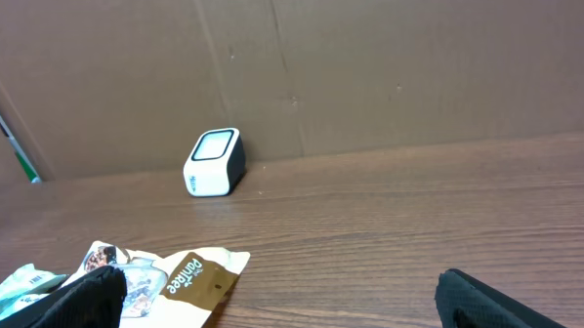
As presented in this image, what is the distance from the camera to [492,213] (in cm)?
38.3

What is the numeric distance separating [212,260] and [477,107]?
48.9 cm

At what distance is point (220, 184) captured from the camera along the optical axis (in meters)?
0.560

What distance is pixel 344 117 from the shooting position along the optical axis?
0.606 meters

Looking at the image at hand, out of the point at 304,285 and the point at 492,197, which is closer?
the point at 304,285

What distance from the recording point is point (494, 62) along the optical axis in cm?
50.5

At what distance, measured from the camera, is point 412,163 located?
0.536 metres

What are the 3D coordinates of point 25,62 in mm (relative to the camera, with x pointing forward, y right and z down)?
(755, -646, -245)

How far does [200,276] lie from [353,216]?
0.213 metres

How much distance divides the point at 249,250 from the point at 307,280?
0.100 metres

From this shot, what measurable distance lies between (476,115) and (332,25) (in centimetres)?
29.0

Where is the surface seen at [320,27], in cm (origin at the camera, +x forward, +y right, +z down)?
(54.6, 4.9, -23.4)

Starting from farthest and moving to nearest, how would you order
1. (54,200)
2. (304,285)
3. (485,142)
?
(54,200), (485,142), (304,285)

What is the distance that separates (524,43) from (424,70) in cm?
14.4

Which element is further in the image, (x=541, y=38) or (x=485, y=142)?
(x=485, y=142)

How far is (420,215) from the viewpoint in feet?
1.336

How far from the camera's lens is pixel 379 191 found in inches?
18.80

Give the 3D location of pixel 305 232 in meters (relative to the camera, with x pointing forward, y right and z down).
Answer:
(0.424, 0.018, 0.092)

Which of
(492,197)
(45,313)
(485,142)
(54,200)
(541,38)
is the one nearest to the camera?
(45,313)

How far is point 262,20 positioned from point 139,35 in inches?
10.60

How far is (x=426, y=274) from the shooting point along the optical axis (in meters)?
0.319

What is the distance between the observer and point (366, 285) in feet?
1.058

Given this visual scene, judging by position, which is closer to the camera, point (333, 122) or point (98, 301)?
point (98, 301)
